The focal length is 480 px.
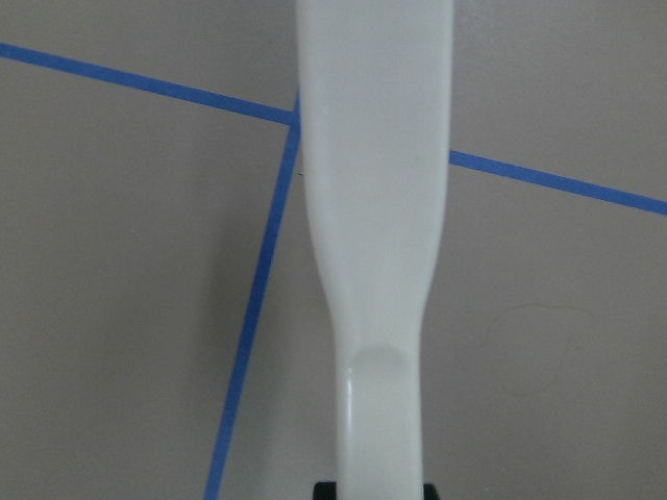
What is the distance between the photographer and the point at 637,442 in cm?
36.6

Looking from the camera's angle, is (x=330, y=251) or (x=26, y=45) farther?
(x=26, y=45)

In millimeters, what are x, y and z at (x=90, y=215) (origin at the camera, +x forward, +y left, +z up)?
(343, 174, 24)

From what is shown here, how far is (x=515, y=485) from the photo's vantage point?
0.361 metres

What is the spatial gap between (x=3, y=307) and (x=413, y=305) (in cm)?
33.2

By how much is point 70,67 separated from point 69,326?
0.184 m

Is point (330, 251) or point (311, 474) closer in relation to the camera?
point (330, 251)

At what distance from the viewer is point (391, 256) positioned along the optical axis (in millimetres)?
128

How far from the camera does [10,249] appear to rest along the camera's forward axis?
34.0 cm

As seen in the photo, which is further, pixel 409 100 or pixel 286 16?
pixel 286 16

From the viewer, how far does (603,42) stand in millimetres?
360

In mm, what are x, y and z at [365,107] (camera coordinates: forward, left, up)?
(125, -8, 37)

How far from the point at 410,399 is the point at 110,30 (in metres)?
0.339

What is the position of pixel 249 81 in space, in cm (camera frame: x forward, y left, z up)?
(34.7, 6.1, 12.0)

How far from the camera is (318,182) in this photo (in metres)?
0.129

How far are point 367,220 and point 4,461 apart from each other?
0.362m

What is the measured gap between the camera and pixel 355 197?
0.127 m

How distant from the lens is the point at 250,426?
35.1cm

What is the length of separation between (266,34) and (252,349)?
0.748 ft

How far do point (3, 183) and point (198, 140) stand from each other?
0.140 m

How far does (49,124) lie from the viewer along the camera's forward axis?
34.1 cm
